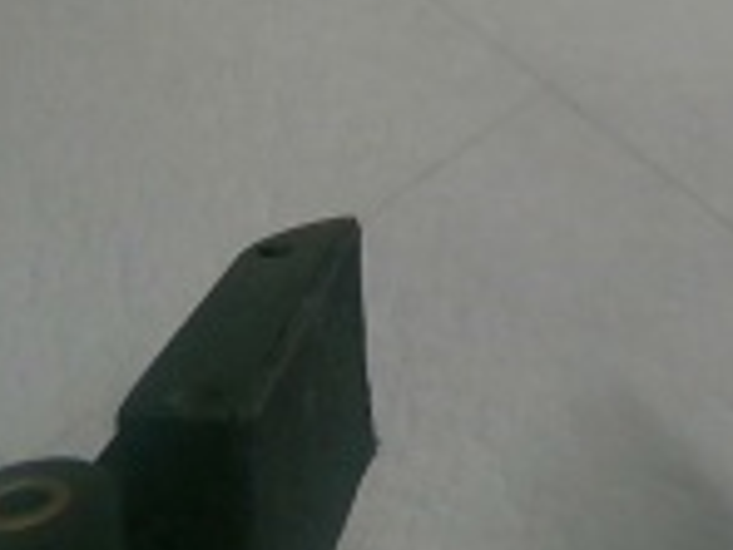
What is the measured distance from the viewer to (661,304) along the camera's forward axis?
0.145 metres

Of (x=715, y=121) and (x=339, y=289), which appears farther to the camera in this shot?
(x=715, y=121)

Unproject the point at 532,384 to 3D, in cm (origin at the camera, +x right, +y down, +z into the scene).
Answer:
(2.2, 1.4, 14.0)

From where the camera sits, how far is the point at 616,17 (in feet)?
0.577

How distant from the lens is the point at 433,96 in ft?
0.552

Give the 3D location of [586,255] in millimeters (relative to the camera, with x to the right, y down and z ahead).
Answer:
(32, -3, 150)

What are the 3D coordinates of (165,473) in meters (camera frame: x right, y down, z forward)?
(-0.012, 0.013, 0.073)

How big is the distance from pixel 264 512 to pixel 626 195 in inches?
3.79

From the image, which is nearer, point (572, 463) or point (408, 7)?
point (572, 463)

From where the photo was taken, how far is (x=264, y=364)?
7.7cm

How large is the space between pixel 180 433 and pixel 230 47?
114 millimetres

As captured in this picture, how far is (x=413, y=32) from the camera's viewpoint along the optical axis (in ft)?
0.577

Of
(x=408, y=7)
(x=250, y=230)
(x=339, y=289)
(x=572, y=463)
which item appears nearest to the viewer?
(x=339, y=289)

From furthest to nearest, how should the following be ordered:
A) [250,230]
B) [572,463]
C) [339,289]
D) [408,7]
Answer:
[408,7], [250,230], [572,463], [339,289]

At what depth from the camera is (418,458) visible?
135 millimetres

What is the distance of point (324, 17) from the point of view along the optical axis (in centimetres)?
17.9

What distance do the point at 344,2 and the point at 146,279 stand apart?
2.34 inches

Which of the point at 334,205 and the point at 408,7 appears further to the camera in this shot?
the point at 408,7

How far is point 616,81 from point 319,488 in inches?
4.02

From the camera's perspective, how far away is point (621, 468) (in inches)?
5.20

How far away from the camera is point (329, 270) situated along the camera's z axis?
9.3cm

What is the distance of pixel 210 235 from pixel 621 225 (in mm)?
58

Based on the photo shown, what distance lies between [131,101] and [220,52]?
1.6 cm
